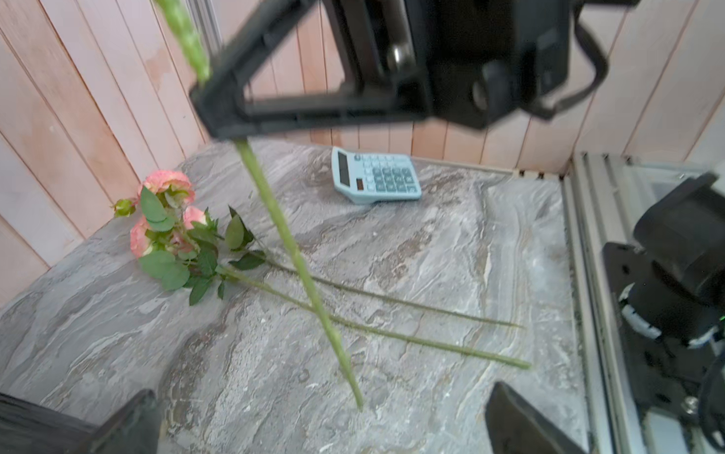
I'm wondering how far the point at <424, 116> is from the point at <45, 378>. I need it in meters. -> Somewhere around 0.496m.
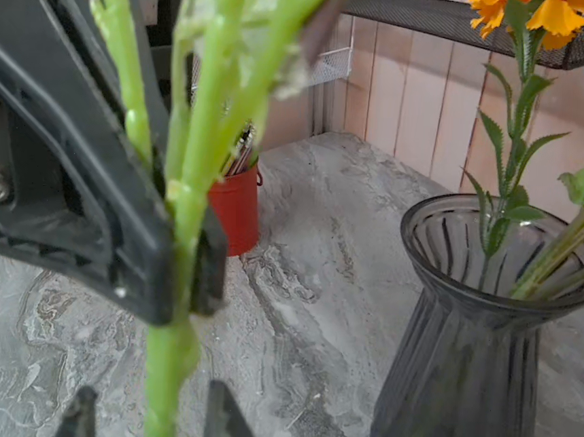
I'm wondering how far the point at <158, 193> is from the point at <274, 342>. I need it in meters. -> Somewhere around 0.463m.
